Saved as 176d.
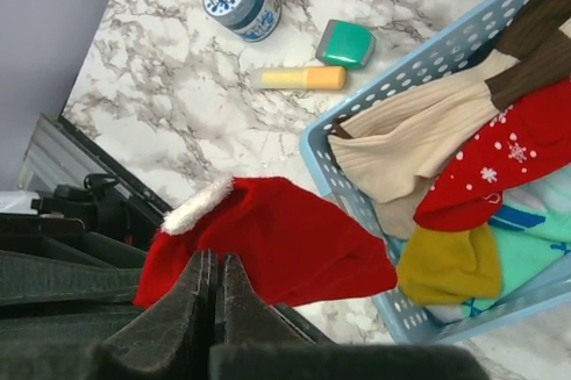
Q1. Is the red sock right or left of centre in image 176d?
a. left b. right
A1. b

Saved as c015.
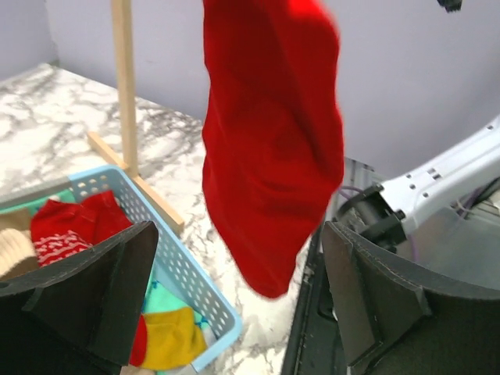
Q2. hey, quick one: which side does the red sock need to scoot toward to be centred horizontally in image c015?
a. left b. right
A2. b

